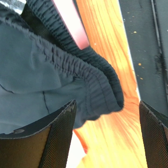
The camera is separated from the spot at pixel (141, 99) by 19.6 cm.
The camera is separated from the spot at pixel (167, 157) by 7.1 cm.
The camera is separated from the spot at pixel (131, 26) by 17.4 cm.
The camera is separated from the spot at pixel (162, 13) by 15.3 cm.
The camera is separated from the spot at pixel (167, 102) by 18.4 cm.
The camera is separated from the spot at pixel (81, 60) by 14.2 cm.
